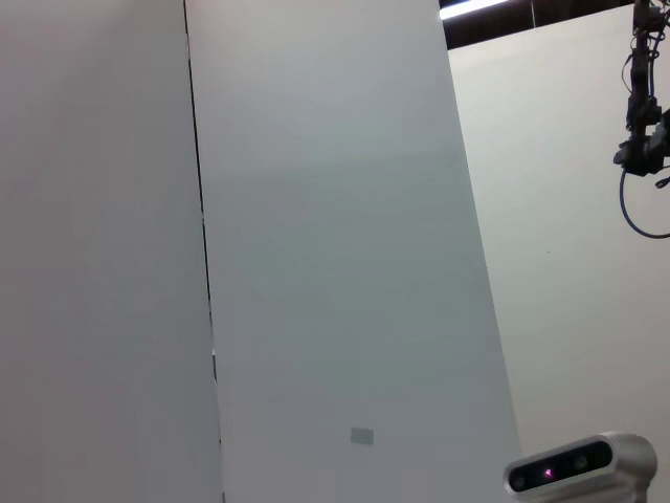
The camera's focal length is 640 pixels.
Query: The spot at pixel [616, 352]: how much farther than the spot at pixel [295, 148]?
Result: 123.7 cm
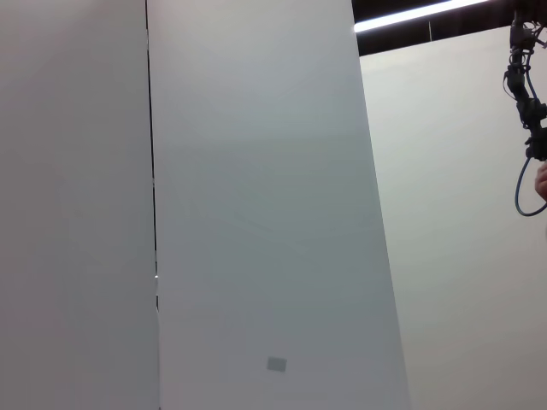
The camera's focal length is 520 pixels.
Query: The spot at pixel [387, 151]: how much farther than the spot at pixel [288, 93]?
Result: 173.9 cm
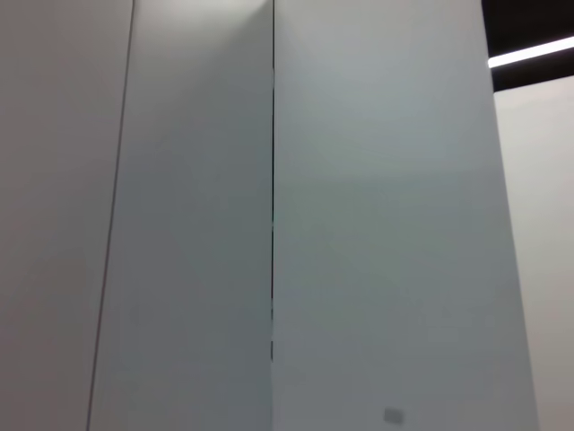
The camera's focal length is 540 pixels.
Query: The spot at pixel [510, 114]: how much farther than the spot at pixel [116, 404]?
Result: 217.7 cm
